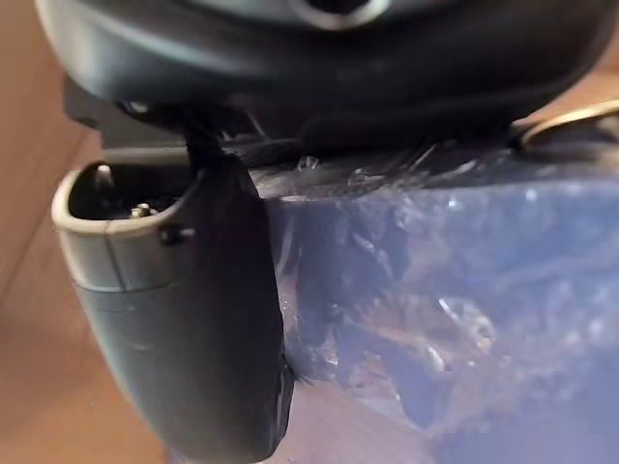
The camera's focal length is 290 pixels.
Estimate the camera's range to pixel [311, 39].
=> 1.6in
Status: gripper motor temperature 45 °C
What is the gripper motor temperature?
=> The gripper motor temperature is 45 °C.
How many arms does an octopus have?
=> An octopus has eight arms.
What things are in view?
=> Dark plastic device parts, a blue object with clear plastic, a brown surface
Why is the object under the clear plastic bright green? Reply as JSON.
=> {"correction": "The object under the clear plastic is blue, not bright green."}
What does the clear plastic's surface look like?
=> It looks crinkled and shiny, with bright glints.
